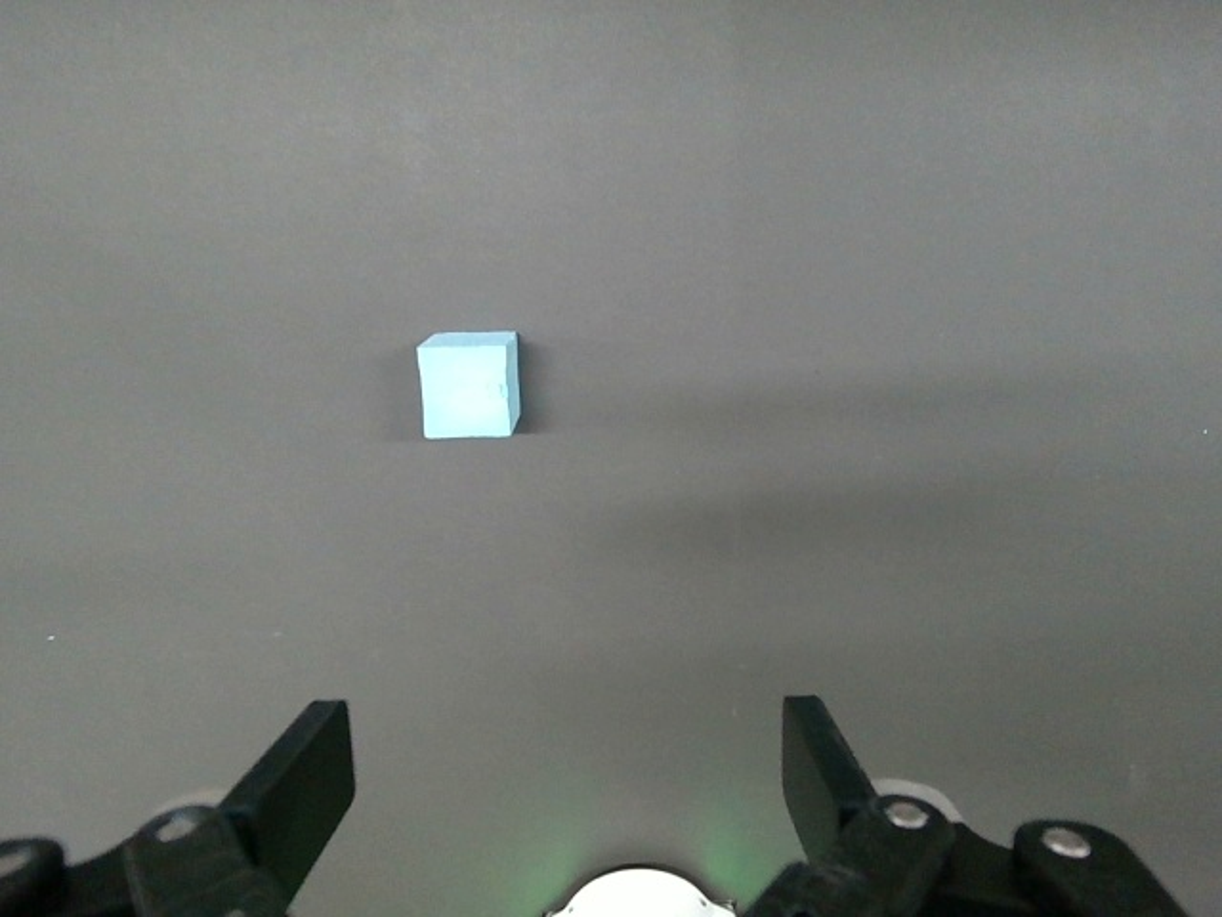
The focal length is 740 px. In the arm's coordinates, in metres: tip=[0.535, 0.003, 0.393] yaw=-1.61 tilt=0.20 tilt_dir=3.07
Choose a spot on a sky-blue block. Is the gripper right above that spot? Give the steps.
Sky-blue block: at (468, 367)
Where the gripper would land: (605, 396)
Offset right in the picture ≈ -0.086 m
Offset up in the picture ≈ 0.032 m
Picture right, in the arm's axes = (cos(yaw), sin(yaw)) = (cos(-1.61), sin(-1.61)) = (-0.039, -0.999)
Picture up, in the arm's axes = (-sin(yaw), cos(yaw)) = (0.999, -0.039)
Move = offset right * picture right + offset up * picture up = -0.086 * (-0.039, -0.999) + 0.032 * (0.999, -0.039) = (0.035, 0.085) m
New position = tip + move = (0.535, 0.003) + (0.035, 0.085) = (0.570, 0.088) m
Length of the move = sqrt(0.035^2 + 0.085^2) = 0.092 m
Lined up (within 0.02 m)? 0.092 >= 0.02, so no
